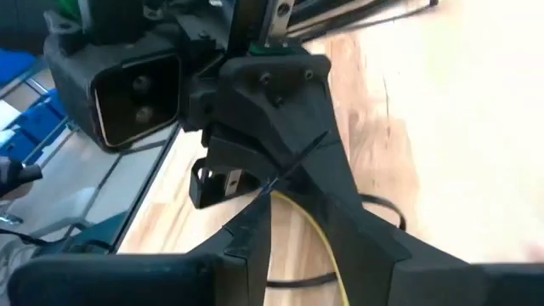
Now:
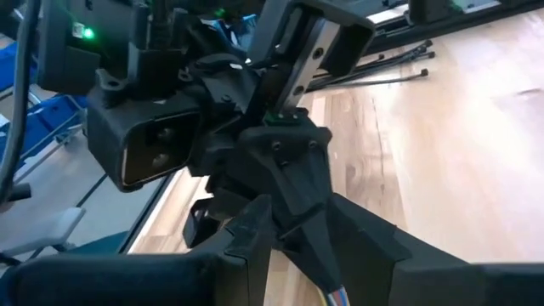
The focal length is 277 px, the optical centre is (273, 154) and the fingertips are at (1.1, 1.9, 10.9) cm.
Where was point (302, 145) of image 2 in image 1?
[296, 76]
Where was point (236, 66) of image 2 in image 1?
[216, 3]
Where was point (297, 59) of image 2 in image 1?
out of view
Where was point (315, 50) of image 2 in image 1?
out of view
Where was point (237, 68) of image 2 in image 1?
[217, 5]
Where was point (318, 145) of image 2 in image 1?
[316, 76]
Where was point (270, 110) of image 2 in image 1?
[255, 41]
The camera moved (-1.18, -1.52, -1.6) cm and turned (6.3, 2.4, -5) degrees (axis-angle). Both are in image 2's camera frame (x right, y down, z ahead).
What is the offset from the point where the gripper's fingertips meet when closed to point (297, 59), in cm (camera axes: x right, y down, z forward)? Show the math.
Same point in image 1: out of view, so can't triangulate
Depth ~ 13.2 cm
Right of the camera = (x - centre x) * depth / focal length = (297 - 273) * 13.2 / 277 = 1.1 cm
Down from the camera = (y - centre y) * depth / focal length = (59 - 154) * 13.2 / 277 = -4.5 cm
Offset = (right, down, depth) - fingertips = (1.1, -4.5, 13.2) - (1.1, 1.9, 10.9) = (0.0, -6.4, 2.3) cm
Between the fingers? no
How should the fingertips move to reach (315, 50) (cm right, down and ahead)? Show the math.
Same point in image 1: out of view, so can't triangulate
Depth ~ 12.9 cm
Right of the camera = (x - centre x) * depth / focal length = (315 - 273) * 12.9 / 277 = 2.0 cm
Down from the camera = (y - centre y) * depth / focal length = (50 - 154) * 12.9 / 277 = -4.8 cm
Offset = (right, down, depth) - fingertips = (2.0, -4.8, 12.9) - (1.1, 1.9, 10.9) = (0.9, -6.7, 2.0) cm
Between the fingers? no
